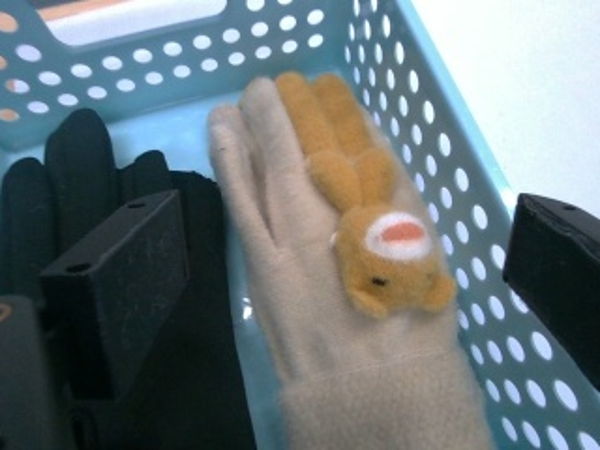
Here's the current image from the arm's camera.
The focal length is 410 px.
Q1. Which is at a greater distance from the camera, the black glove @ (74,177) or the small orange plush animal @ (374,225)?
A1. The black glove lies farther out.

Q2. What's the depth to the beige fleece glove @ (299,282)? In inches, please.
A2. Maybe 6.2 inches.

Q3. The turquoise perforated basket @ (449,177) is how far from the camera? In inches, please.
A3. Around 6.0 inches.

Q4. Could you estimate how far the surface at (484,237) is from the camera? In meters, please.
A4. Close to 0.140 meters.

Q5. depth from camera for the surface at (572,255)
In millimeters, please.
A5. I'd estimate 78 millimeters.

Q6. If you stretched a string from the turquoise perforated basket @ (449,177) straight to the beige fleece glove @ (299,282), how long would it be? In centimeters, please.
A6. Around 7.0 centimeters.

